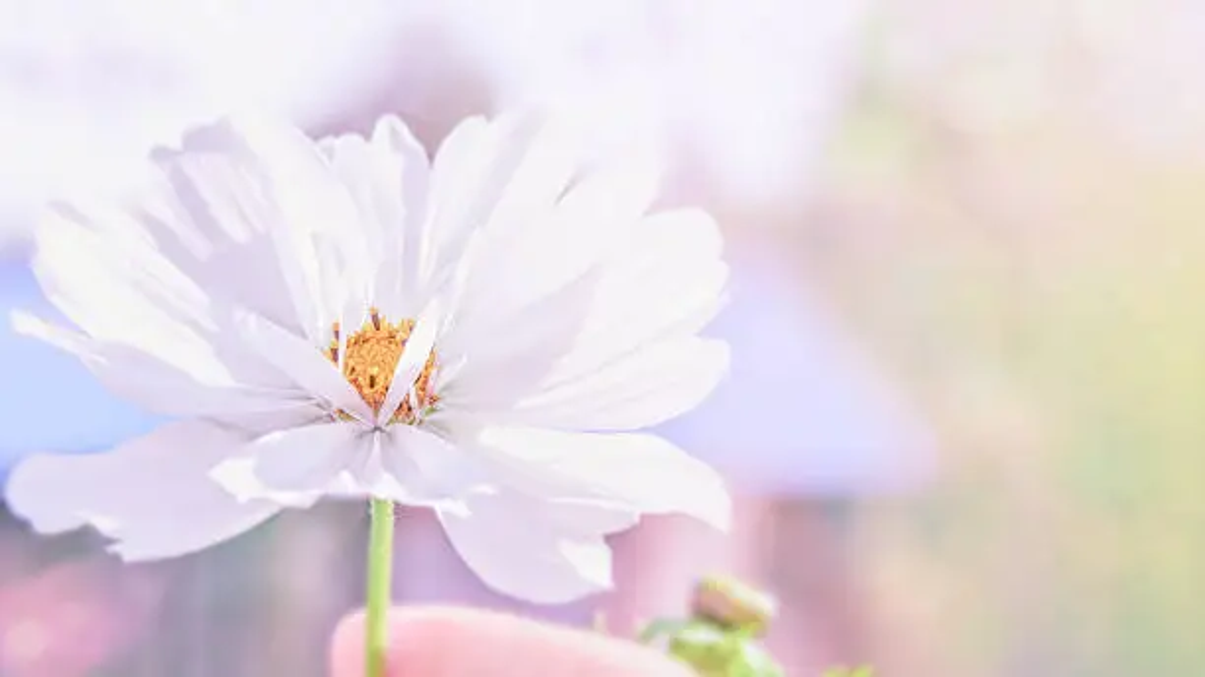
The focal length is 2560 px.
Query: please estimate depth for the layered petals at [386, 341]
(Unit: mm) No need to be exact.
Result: about 288mm
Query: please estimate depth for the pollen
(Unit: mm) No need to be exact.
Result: about 287mm
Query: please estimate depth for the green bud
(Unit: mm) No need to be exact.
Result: about 348mm
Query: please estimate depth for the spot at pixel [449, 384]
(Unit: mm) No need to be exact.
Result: about 273mm
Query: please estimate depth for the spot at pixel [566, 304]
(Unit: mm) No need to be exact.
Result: about 270mm
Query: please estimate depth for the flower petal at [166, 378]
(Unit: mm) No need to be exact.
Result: about 258mm
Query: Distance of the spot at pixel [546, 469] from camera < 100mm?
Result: no
